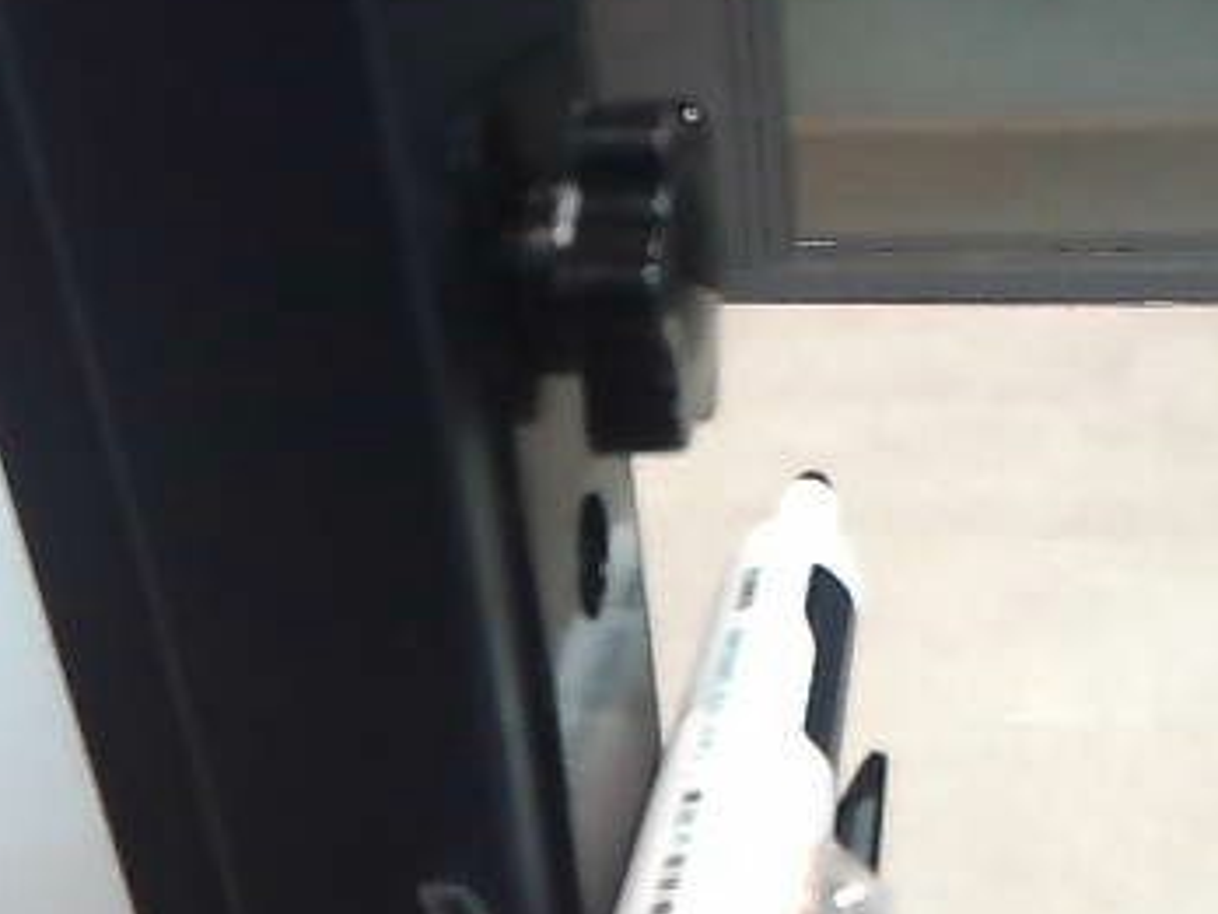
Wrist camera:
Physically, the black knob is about 21 millimeters in length.
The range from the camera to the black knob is 92 millimeters.
